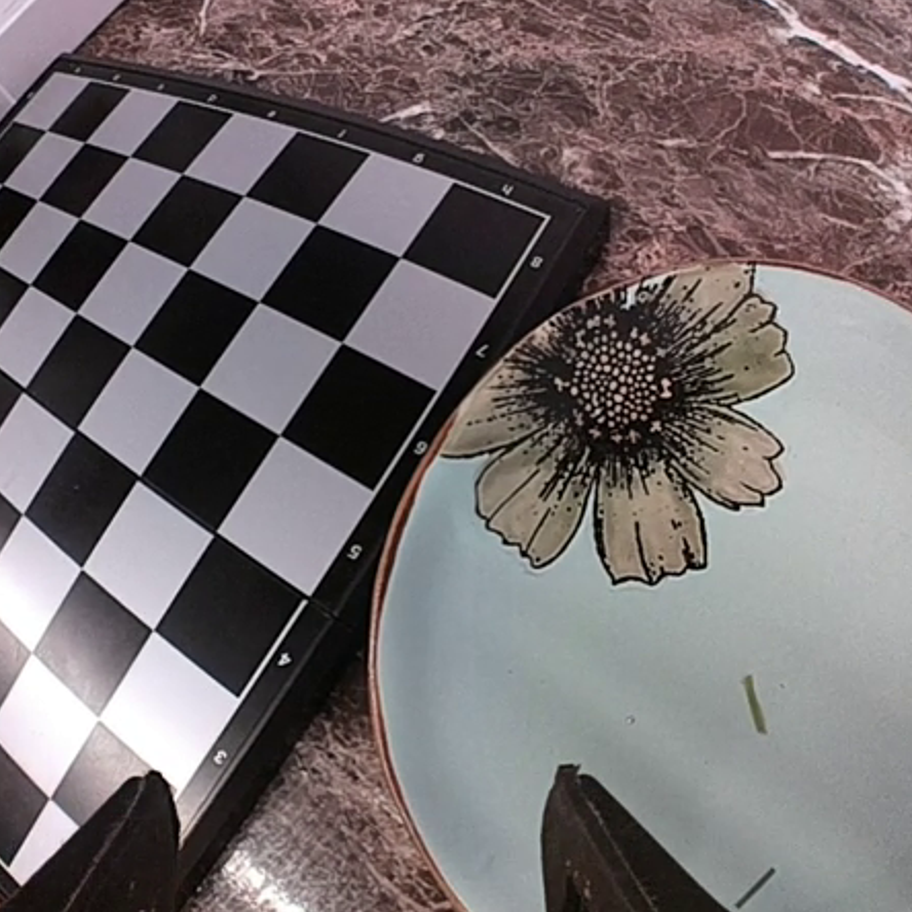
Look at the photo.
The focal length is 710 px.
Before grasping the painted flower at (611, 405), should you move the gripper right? yes
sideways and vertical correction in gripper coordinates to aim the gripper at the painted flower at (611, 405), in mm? The gripper should go 65 mm to the right and 24 mm up.
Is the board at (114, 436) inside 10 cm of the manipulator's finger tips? no
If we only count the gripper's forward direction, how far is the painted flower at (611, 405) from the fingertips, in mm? It's 103 mm.
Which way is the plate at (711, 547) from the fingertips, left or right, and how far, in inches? That's 4 in to the right.
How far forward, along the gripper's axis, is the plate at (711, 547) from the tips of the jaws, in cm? Roughly 8 cm ahead of the tips.
